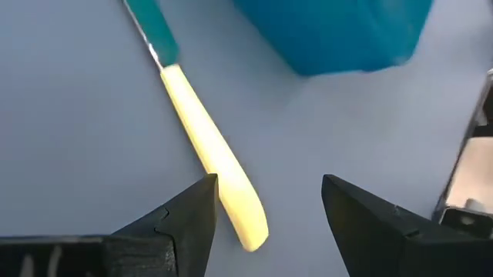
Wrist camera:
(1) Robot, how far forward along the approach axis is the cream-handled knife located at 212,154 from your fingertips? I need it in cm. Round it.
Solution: ~2 cm
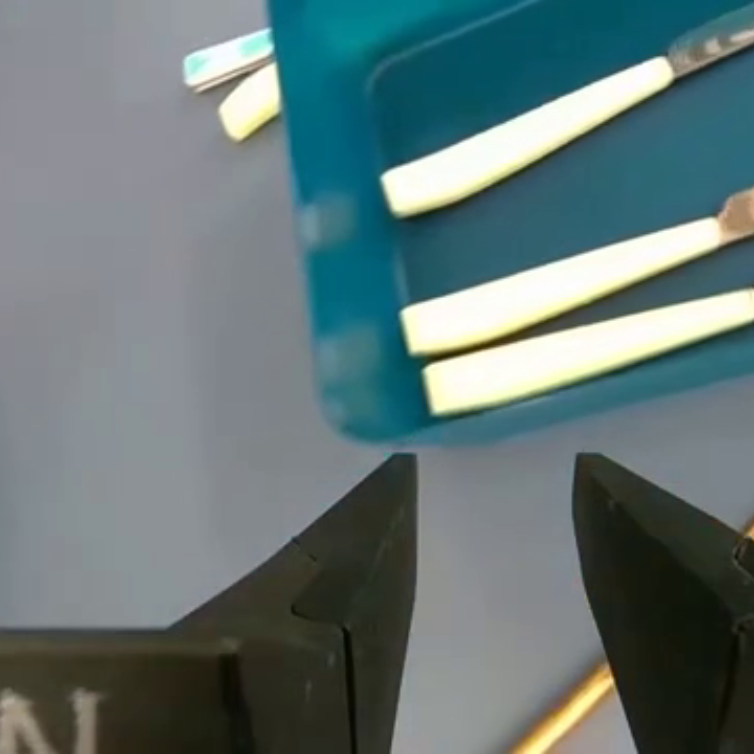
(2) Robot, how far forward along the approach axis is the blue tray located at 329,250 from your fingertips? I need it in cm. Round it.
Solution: ~12 cm
